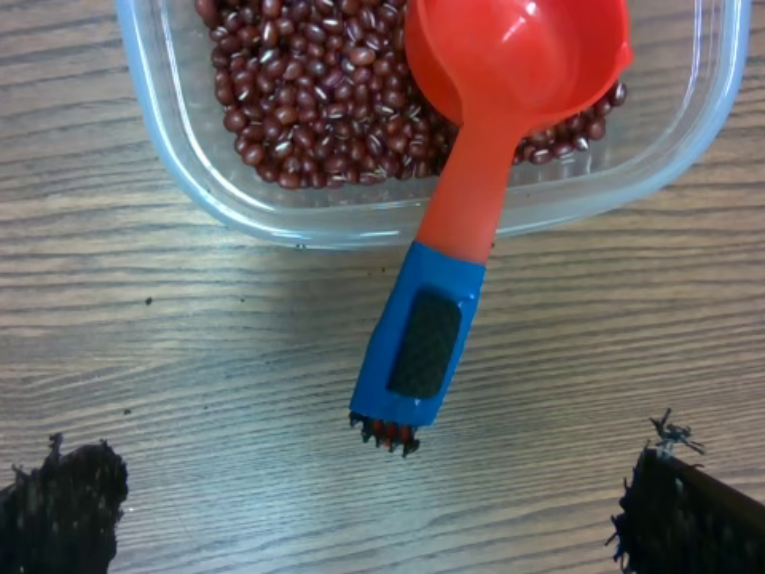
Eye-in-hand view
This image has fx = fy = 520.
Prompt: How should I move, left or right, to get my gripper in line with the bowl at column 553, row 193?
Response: right

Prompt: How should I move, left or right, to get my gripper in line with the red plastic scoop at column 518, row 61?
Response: right

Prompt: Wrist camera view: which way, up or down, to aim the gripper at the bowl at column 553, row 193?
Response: up

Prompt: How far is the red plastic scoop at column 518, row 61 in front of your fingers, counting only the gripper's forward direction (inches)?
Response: approximately 3.2 inches

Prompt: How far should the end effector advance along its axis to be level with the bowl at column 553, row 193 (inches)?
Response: approximately 2.8 inches

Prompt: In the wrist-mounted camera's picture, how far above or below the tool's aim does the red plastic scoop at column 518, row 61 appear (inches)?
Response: up 2.7 inches

